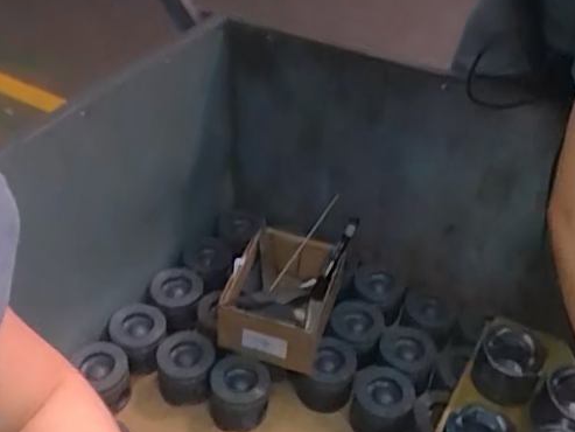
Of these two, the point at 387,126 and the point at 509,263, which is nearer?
the point at 387,126

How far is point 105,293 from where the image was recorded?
1.351 meters

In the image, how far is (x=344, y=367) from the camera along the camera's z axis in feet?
3.345

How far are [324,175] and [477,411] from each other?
17.35 inches

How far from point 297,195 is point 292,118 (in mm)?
179

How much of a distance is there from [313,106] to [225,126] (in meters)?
0.207

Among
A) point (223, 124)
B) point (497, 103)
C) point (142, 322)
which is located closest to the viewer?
point (497, 103)

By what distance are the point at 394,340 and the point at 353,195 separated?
0.819 ft

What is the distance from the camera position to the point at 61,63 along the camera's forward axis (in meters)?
1.464

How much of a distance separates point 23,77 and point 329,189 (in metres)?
0.928

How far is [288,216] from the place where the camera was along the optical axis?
1.255m

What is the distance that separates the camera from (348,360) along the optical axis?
103.5 cm

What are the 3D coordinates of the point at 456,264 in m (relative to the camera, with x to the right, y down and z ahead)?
(0.301, 0.086, 1.167)

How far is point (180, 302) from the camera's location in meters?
1.103

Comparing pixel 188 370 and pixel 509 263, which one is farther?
pixel 509 263

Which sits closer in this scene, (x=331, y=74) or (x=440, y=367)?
(x=331, y=74)

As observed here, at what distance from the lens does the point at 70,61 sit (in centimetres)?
144.0

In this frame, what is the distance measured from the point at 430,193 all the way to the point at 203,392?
49.1 cm

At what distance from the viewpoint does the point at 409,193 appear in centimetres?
109.6

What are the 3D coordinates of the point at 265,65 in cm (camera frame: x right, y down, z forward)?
(-3.5, -24.0, 104.1)

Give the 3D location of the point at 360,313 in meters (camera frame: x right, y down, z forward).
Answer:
(0.124, 0.165, 1.106)

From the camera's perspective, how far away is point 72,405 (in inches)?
13.97

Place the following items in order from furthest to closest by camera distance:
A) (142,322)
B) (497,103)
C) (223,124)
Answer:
1. (223,124)
2. (142,322)
3. (497,103)
